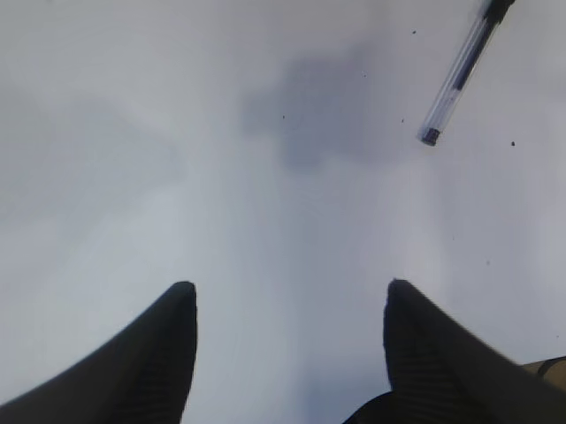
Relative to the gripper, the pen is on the right.
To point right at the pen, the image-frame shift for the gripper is up.
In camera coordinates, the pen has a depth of 26.5 centimeters.
